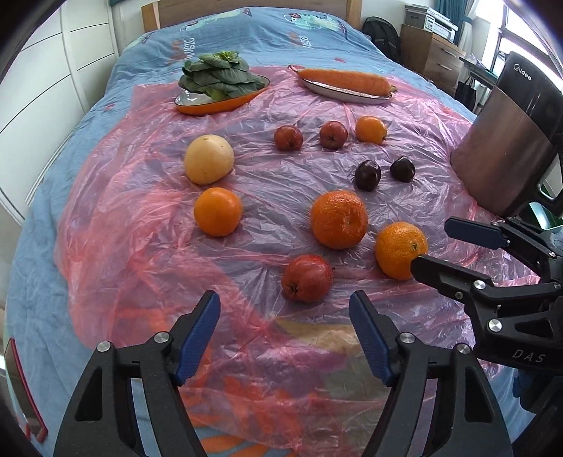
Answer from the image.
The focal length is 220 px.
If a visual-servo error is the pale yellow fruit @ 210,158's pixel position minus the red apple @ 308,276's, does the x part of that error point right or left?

Left.

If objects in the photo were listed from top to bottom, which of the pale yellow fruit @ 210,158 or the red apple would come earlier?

The pale yellow fruit.

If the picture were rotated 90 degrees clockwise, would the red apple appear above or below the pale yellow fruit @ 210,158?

Below.

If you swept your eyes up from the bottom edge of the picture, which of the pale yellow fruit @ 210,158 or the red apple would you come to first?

The red apple.

